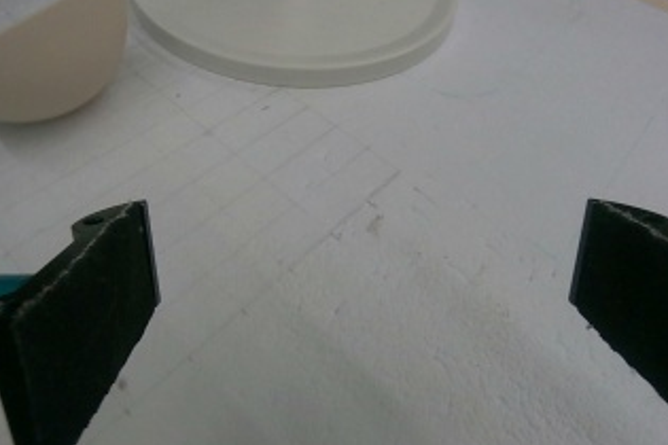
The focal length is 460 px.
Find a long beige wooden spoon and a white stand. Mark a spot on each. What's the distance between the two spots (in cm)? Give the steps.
Long beige wooden spoon: pixel (30, 70), depth: about 18.1 cm
White stand: pixel (327, 15), depth: about 26.0 cm
Offset in the image plane: about 13.1 cm
Depth offset = 26.0 - 18.1 = 7.9 cm
Total distance = sqrt(offset in the image plane^2 + depth offset^2) = sqrt(13.1^2 + 7.9^2) = 15.3 cm
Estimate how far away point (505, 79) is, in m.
0.26
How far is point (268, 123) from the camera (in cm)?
22.1
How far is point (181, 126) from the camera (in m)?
0.22
